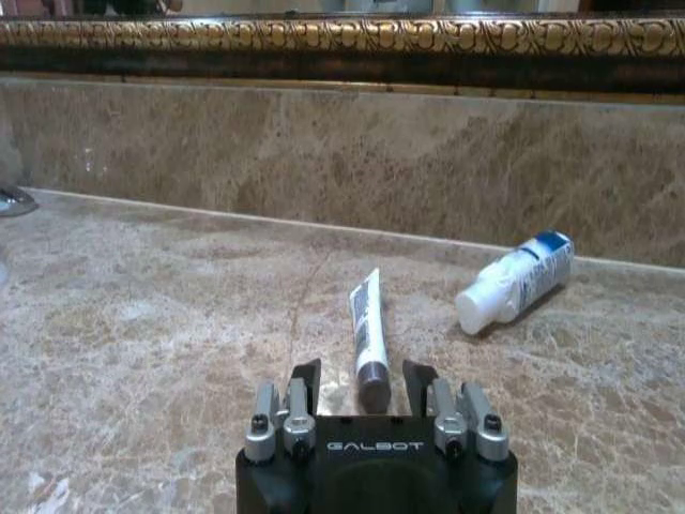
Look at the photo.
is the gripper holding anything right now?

no, nothing yet

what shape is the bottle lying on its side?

it's roughly a cylinder with a round cap on one end.

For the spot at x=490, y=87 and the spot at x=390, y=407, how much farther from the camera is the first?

5in

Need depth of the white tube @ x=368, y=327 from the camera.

10in

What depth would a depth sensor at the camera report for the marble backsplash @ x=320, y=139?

16in

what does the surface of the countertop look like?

it's a brownish stone with mottled patches and pale veins running through it.

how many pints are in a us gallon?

there are 8 pints in a us gallon.

